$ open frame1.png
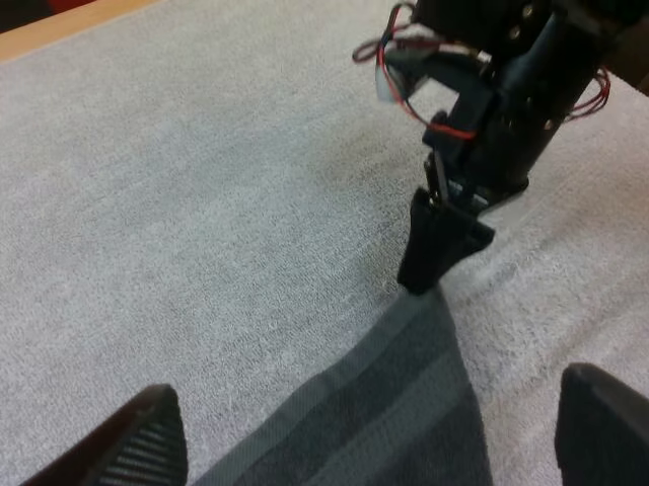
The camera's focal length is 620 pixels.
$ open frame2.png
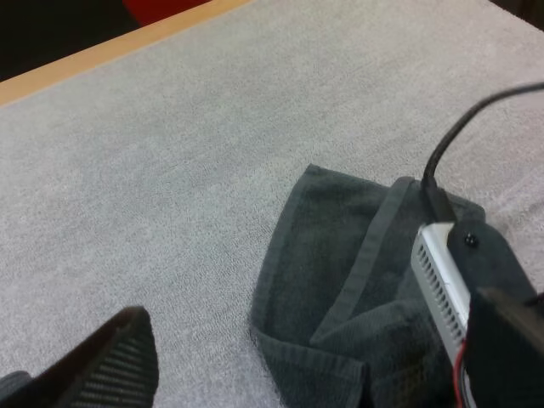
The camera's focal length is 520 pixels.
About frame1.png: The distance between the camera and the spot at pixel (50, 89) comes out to 508mm.
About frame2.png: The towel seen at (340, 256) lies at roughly 445mm from the camera.
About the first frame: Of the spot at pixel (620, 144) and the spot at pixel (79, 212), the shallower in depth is the spot at pixel (79, 212).
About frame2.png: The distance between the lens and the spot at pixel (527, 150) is 528mm.
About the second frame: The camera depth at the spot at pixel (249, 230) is 463mm.
